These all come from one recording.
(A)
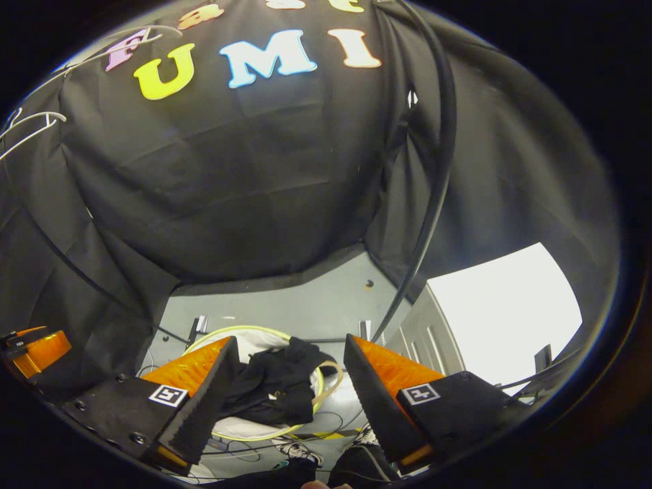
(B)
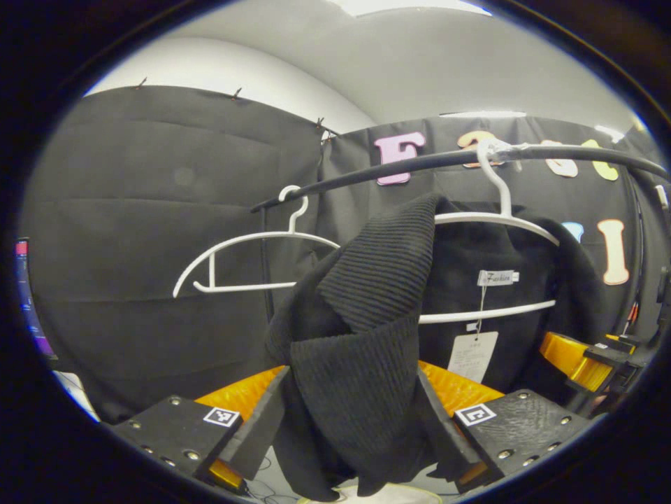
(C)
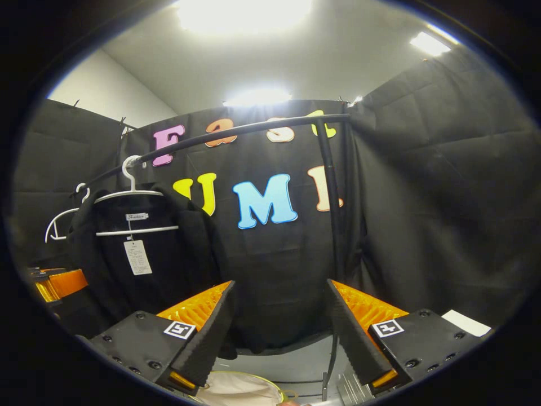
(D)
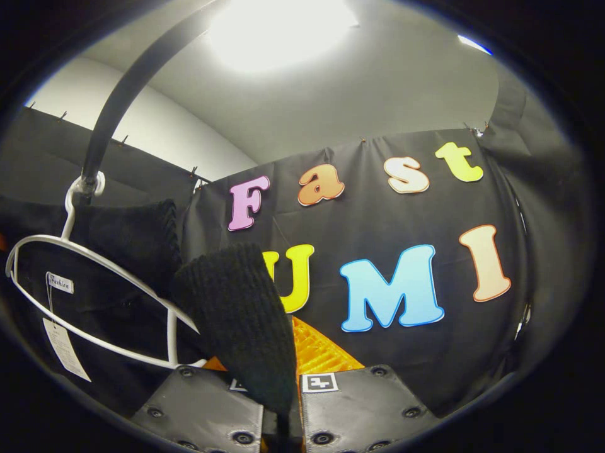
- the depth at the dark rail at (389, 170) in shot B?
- about 9.4 inches
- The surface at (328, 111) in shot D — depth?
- about 80.0 inches
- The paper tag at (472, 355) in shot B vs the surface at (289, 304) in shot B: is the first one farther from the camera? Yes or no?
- yes
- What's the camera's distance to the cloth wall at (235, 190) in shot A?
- about 30.1 inches
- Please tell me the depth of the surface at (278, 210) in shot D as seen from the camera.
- about 37.1 inches
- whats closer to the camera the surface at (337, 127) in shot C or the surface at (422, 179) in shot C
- the surface at (422, 179) in shot C
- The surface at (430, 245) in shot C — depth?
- about 20.1 inches
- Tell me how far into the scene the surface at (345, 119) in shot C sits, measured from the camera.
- about 10.7 inches
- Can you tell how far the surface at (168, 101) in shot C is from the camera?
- about 90.3 inches
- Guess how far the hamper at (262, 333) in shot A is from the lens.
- about 19.0 inches
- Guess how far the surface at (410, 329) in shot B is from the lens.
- about 4.2 inches
